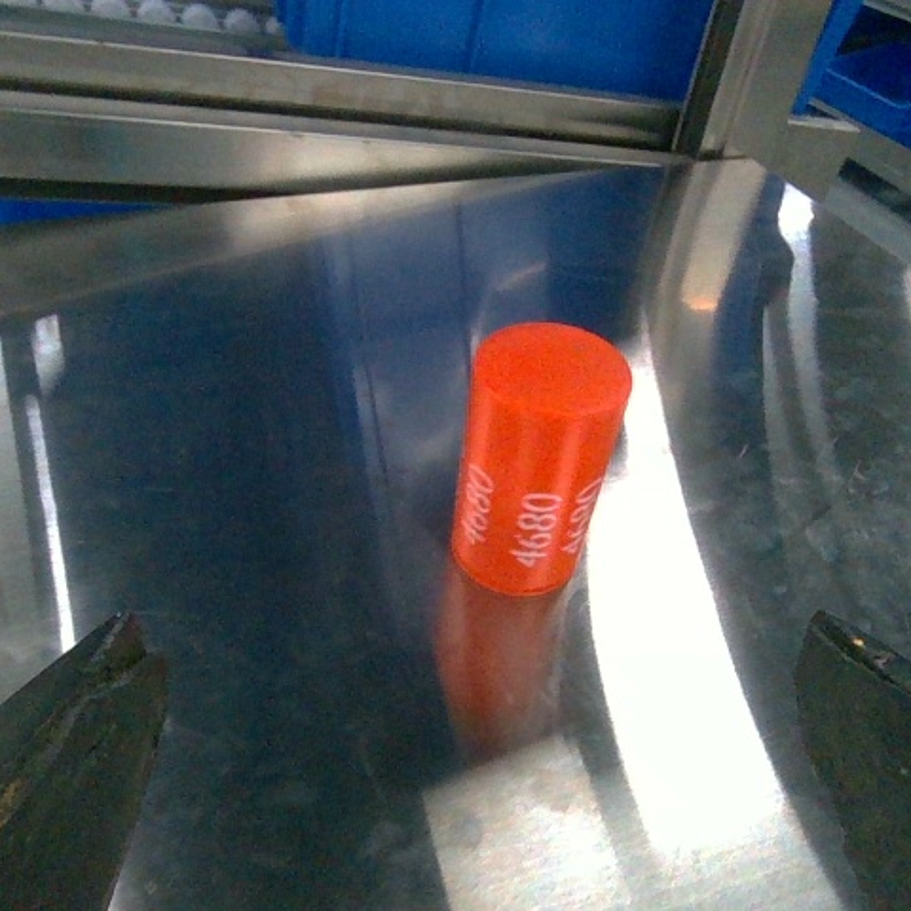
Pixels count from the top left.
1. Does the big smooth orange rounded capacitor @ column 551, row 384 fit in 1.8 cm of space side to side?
nope
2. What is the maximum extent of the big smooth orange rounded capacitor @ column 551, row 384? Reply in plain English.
Roughly 9.6 cm at its longest.
